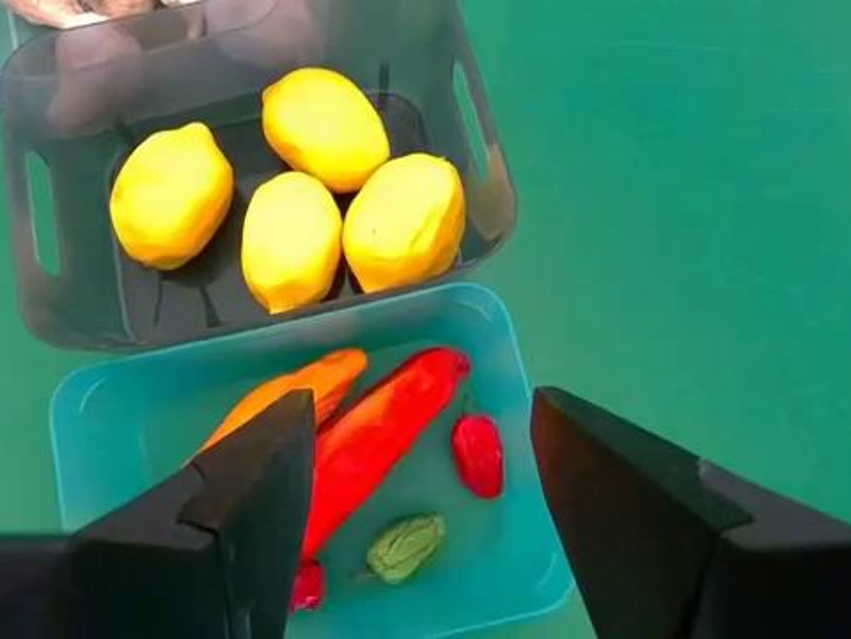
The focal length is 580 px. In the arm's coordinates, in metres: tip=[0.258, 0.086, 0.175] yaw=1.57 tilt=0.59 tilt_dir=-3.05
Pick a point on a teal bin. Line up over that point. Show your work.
Teal bin: at (139, 409)
Spot straight below the gripper: (410, 442)
Offset right in the image: about -0.134 m
Offset up in the image: about 0.017 m
Image right, in the arm's axes = (cos(yaw), sin(yaw)) = (cos(1.57), sin(1.57)) = (0.001, 1.000)
Image up, in the arm's axes = (-sin(yaw), cos(yaw)) = (-1.000, 0.001)
Move = offset right * image right + offset up * image up = -0.134 * (0.001, 1.000) + 0.017 * (-1.000, 0.001) = (-0.017, -0.134) m
Goal = tip + move = (0.258, 0.086) + (-0.017, -0.134) = (0.241, -0.048) m
Distance to move = sqrt((-0.017)^2 + (-0.134)^2) = 0.135 m
Lined up before moving (within 0.02 m)? 0.135 >= 0.02, so no
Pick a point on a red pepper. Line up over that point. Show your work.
Red pepper: at (367, 441)
Spot straight below the gripper: (410, 442)
Offset right in the image: about -0.018 m
Offset up in the image: about 0.001 m
Image right, in the arm's axes = (cos(yaw), sin(yaw)) = (cos(1.57), sin(1.57)) = (0.001, 1.000)
Image up, in the arm's axes = (-sin(yaw), cos(yaw)) = (-1.000, 0.001)
Move = offset right * image right + offset up * image up = -0.018 * (0.001, 1.000) + 0.001 * (-1.000, 0.001) = (-0.001, -0.018) m
Goal = tip + move = (0.258, 0.086) + (-0.001, -0.018) = (0.257, 0.068) m
Distance to move = sqrt((-0.001)^2 + (-0.018)^2) = 0.018 m
Lined up before moving (within 0.02 m)? 0.018 < 0.02, so yes
